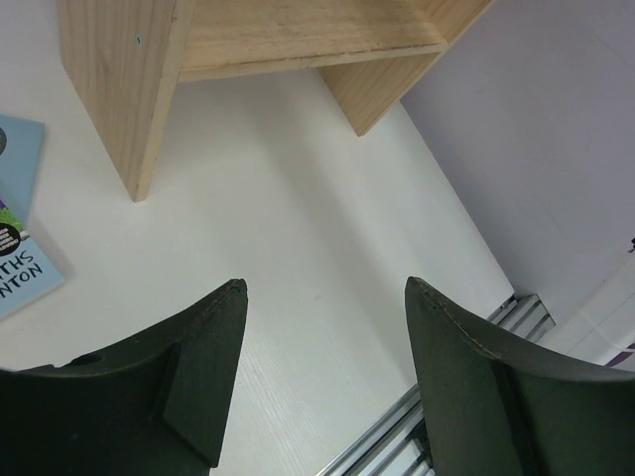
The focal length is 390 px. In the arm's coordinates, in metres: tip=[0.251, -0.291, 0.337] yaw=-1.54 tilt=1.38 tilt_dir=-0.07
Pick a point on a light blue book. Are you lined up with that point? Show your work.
Light blue book: at (21, 136)
Going straight down, the gripper lands at: (178, 383)
Offset right in the picture ~ -0.206 m
Offset up in the picture ~ 0.230 m
Picture right, in the arm's axes = (cos(yaw), sin(yaw)) = (cos(-1.54), sin(-1.54)) = (0.031, -1.000)
Picture up, in the arm's axes = (-sin(yaw), cos(yaw)) = (1.000, 0.031)
Move = offset right * picture right + offset up * picture up = -0.206 * (0.031, -1.000) + 0.230 * (1.000, 0.031) = (0.224, 0.213) m
Goal = tip + move = (0.251, -0.291) + (0.224, 0.213) = (0.475, -0.078) m
Length of the move = sqrt(0.224**2 + 0.213**2) = 0.309 m
Lined up (within 0.02 m)? 0.309 >= 0.02, so no
